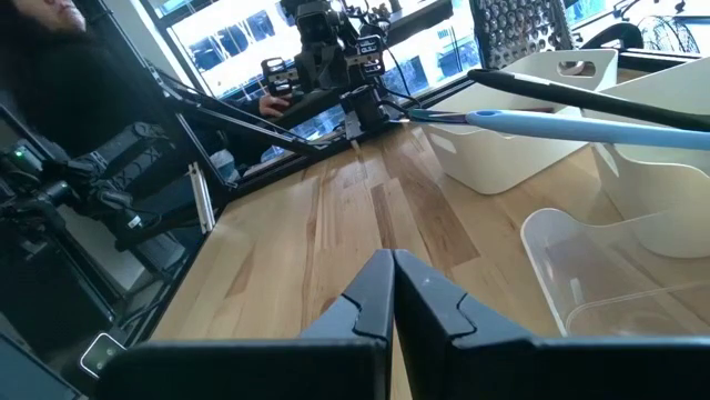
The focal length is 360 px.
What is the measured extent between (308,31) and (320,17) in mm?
27

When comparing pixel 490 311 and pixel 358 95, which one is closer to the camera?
pixel 490 311

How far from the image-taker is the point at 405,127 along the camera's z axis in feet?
2.26

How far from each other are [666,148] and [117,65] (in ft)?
2.61

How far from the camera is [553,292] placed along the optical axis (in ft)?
0.85

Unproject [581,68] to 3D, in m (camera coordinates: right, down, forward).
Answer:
(0.267, -0.160, 0.433)

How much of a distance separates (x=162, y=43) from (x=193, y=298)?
3.66 meters

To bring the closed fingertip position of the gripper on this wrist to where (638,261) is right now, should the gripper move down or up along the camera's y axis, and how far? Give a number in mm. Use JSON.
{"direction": "down", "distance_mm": 25}

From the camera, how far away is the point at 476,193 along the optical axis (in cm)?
40.4

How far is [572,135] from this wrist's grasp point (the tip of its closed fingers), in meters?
0.20

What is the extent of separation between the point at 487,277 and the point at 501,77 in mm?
159

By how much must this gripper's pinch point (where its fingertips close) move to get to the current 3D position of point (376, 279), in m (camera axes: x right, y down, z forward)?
(-0.007, -0.001, -0.027)

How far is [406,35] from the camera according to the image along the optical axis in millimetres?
1206

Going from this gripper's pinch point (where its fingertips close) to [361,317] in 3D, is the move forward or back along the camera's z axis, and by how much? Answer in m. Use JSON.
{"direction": "back", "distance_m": 0.045}

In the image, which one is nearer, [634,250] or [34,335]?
[634,250]

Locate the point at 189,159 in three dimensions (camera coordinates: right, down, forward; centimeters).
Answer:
(-35.7, -8.4, 73.9)

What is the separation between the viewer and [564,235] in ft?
0.98

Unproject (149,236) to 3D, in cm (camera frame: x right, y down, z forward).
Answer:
(-49.2, 8.2, 82.7)

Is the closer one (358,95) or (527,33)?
(527,33)

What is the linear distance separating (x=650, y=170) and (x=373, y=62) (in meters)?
0.45

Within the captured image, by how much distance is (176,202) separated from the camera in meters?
0.86

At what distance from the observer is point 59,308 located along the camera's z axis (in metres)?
2.49

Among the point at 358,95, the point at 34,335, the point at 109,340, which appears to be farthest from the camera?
the point at 34,335

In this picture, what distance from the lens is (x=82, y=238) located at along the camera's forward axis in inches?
106.08

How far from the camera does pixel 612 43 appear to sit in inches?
22.50

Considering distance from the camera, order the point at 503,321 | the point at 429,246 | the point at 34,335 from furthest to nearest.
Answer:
the point at 34,335
the point at 429,246
the point at 503,321

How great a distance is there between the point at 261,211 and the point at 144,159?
31.1cm
